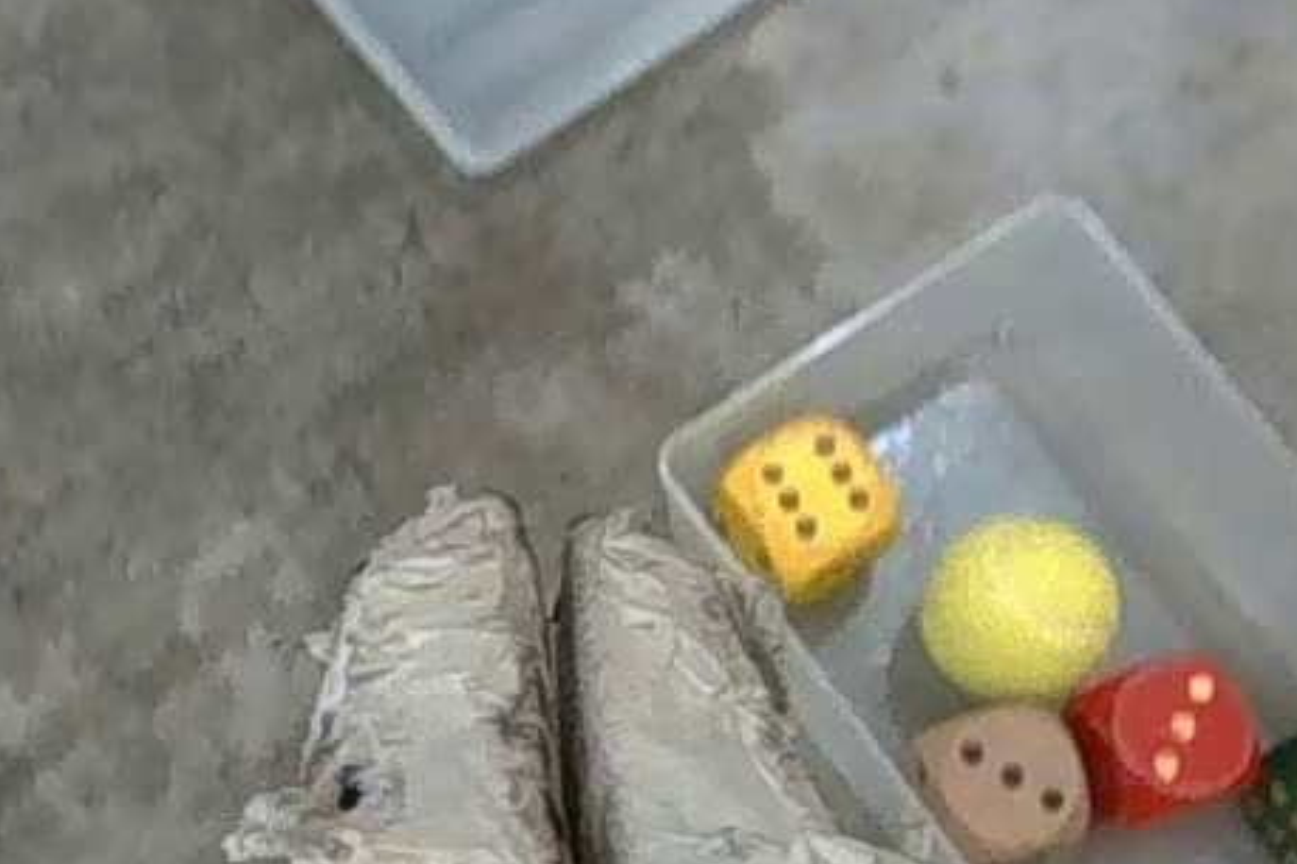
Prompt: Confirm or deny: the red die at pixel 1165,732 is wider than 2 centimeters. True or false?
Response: True.

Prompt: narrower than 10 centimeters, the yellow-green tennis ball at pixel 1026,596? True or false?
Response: True.

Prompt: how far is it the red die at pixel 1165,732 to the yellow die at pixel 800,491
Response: 14.4 centimeters.

